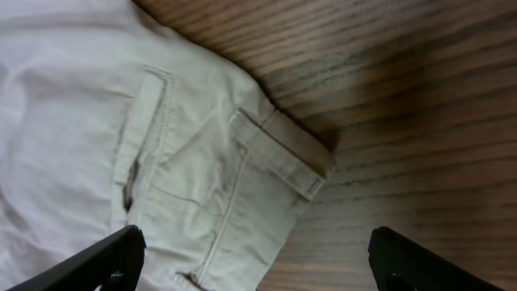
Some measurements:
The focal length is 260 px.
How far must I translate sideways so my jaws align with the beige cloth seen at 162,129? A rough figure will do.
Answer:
left 6 cm
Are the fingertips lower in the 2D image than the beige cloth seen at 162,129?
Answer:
yes
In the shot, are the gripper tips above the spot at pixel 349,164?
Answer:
no
